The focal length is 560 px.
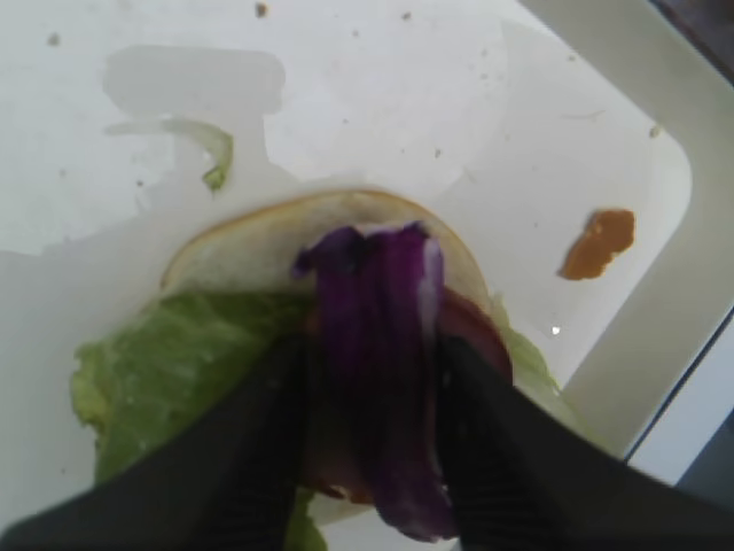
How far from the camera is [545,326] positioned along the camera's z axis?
0.17m

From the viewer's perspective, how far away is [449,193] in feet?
0.49

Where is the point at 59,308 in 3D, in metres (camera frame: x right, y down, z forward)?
(-0.072, 0.014, 0.133)

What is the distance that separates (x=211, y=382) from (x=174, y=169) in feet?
0.17

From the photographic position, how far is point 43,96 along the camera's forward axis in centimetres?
12.1

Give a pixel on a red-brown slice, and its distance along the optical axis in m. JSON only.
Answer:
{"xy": [477, 333], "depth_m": 0.123}

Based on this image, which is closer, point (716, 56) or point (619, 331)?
point (716, 56)

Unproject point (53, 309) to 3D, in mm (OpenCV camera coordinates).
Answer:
(-74, 14, 132)

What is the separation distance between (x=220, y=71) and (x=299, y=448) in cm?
8.3

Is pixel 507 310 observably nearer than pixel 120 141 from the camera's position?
No

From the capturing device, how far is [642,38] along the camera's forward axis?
0.446 ft

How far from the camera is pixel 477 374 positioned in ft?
0.32

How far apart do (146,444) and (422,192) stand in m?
0.09

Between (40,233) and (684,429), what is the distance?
0.21 m

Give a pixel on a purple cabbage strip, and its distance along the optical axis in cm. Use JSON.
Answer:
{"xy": [379, 344], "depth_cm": 10.8}

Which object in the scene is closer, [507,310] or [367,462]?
[367,462]

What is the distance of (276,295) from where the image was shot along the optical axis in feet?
0.41

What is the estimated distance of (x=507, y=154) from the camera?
15.1 centimetres

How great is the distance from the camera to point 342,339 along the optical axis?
0.11 m
